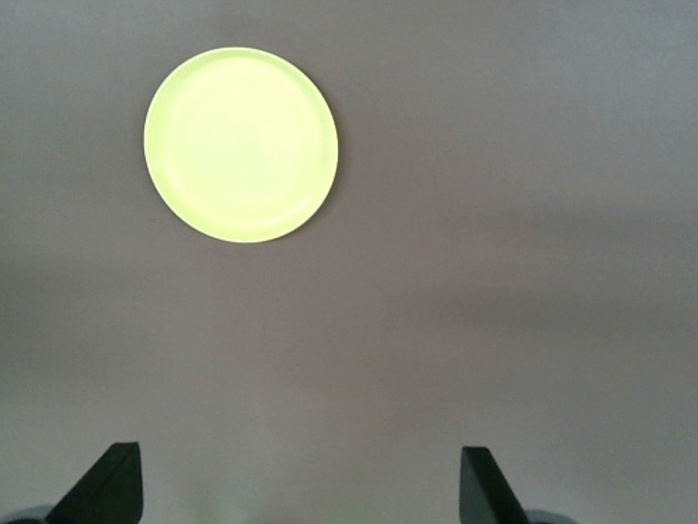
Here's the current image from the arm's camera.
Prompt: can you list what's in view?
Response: there's a yellow-green plate on a grey surface, plus two black gripper fingers at the bottom edge.

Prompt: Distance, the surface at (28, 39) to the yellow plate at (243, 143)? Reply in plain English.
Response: The surface at (28, 39) and the yellow plate at (243, 143) are 21.6 centimetres apart.

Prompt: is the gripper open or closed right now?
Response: it's open, with its two fingers spread wide apart.

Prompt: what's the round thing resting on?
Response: a plain grey surface

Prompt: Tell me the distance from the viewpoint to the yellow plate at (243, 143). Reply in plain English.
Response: The yellow plate at (243, 143) lies at roughly 52.6 centimetres from the camera.

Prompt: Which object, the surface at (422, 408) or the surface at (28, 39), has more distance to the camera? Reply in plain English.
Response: As for the surface at (422, 408) and the surface at (28, 39), the farther away is the surface at (422, 408).

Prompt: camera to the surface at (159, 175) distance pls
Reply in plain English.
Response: The depth at the surface at (159, 175) is 52.4 centimetres.

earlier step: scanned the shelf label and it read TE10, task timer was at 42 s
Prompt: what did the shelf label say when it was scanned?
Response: TE10

